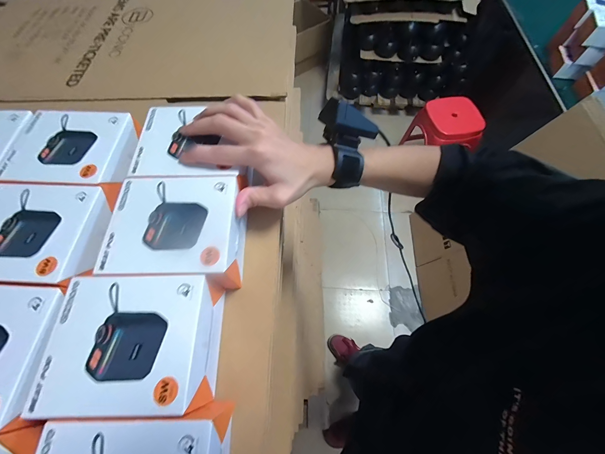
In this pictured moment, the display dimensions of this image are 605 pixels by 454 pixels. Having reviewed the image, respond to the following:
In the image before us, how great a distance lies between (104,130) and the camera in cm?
28.5

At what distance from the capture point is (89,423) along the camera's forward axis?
17.4 centimetres

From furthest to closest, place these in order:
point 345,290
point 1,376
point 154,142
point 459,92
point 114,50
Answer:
point 459,92, point 345,290, point 114,50, point 154,142, point 1,376

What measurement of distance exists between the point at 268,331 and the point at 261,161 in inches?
6.79

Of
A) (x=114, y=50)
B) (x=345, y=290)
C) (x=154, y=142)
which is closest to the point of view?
(x=154, y=142)

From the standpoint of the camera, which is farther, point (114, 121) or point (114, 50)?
point (114, 50)

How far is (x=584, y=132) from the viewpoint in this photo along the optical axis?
0.82 metres

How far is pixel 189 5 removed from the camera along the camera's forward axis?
492 millimetres

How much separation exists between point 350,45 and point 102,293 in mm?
1916

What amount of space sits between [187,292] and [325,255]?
3.890 ft

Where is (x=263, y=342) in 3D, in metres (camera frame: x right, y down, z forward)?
(-0.040, 0.117, 0.264)

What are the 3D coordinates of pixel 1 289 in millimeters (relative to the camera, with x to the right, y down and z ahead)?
(-248, 51, 213)

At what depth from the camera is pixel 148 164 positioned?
26.3 centimetres

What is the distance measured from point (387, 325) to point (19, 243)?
1.35 m

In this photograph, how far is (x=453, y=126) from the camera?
1.32m

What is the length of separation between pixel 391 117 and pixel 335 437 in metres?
1.94

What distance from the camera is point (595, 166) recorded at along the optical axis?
0.78 meters

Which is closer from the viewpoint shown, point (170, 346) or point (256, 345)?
point (170, 346)

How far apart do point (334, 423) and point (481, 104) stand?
1865mm

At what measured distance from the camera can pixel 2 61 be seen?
17.24 inches

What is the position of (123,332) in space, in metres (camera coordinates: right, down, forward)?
(-0.137, 0.080, 0.198)

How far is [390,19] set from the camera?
1.48 metres

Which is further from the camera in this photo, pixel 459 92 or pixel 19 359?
pixel 459 92
